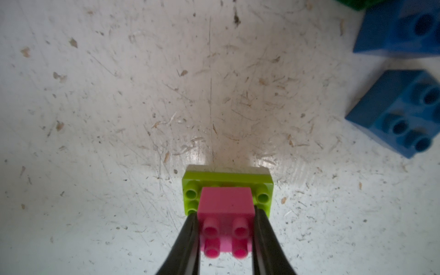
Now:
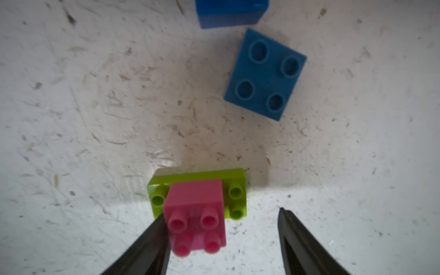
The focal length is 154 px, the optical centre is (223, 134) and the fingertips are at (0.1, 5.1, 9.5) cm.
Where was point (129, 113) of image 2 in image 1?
[253, 115]
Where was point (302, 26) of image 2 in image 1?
out of view
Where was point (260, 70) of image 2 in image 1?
[421, 112]
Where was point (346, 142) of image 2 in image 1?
out of view
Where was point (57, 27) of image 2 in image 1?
[221, 24]
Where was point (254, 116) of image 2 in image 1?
[366, 143]
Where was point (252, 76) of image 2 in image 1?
[410, 116]
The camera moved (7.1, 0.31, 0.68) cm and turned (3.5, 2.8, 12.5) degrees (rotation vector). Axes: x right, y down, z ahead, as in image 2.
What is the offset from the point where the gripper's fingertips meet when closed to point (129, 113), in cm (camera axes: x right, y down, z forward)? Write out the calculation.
Match in image 1: (253, 115)
Lens distortion: small
Corrected for the turn = (253, 115) rotated by (-3.5, -2.8, -12.5) degrees = (241, 119)
Disparity in x = 241 - 129 = 112 px
Pixels from centre = 241 - 223 = 18 px
Depth = (focal length * move right - pixels from centre * move ahead) / disparity = (154 * 7.1 - 18 * 0.68) / 112 = (1093.4 - 12.24) / 112 = 1081.16 / 112 = 9.7 cm
Right of the camera = (x - centre x) * depth / focal length = (129 - 223) * 9.7 / 154 = -5.9 cm
Down from the camera = (y - centre y) * depth / focal length = (113 - 134) * 9.7 / 154 = -1.3 cm
Offset = (right, down, depth) - fingertips = (-5.9, -1.3, 9.7) - (0.1, 5.1, 9.5) = (-6.0, -6.4, 0.2) cm
Would closing now pinch that exact spot? no
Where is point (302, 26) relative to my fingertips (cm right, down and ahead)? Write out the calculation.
Match in image 1: out of view, so can't triangulate
Depth ≈ 9.1 cm
Right of the camera ≈ 4.7 cm
Down from the camera ≈ -5.9 cm
Offset = (right, down, depth) - fingertips = (4.7, -5.9, 9.1) - (0.1, 5.1, 9.5) = (4.6, -11.0, -0.4) cm
Would closing now pinch that exact spot? no
